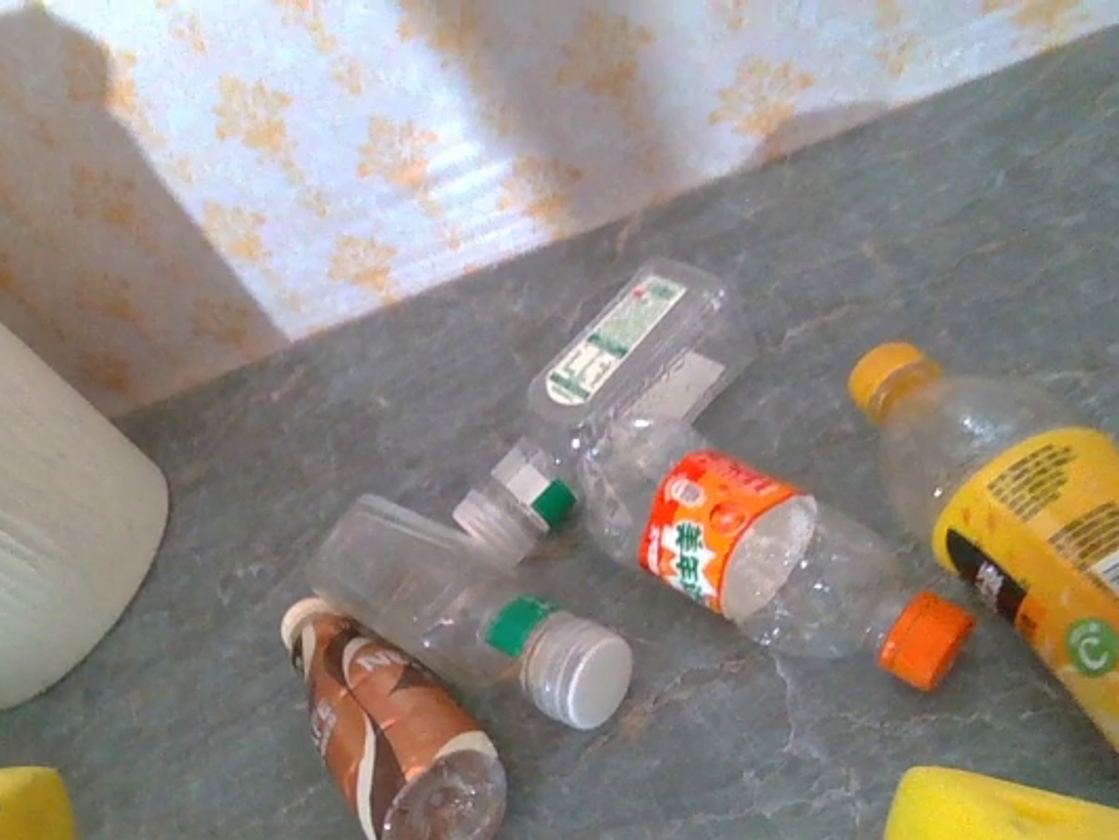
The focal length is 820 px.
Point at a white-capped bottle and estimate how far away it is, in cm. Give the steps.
Position in the image: (391, 568)
Endpoints: (438, 674), (503, 571)
Span in the image = √((503 − 438)² + (674 − 571)²) = 122 px
Actual span ≈ 5.2 cm
Distance from the camera = focal length × actual span / span in the image = 820 × 5.2 / 122 = 35.0 cm
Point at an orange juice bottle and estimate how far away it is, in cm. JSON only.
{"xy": [1021, 494], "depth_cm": 24.7}
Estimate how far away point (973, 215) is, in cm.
39.5
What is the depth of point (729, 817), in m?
0.29
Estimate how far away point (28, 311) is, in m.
0.68
